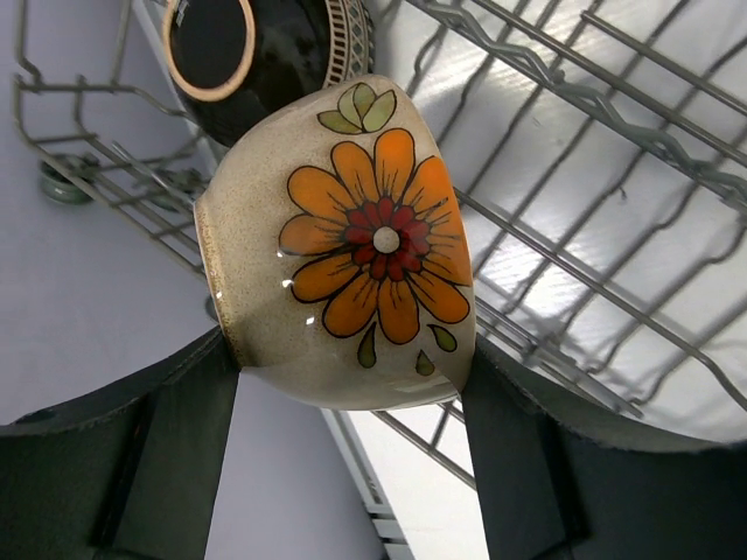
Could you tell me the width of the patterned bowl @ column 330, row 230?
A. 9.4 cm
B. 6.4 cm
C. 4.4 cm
B
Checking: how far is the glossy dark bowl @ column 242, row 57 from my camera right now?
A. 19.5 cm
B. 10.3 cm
A
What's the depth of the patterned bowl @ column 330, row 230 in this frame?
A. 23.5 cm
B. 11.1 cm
B
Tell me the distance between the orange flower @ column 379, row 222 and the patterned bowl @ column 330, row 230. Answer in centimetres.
1.2 cm.
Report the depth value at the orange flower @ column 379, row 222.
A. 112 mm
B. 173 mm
A
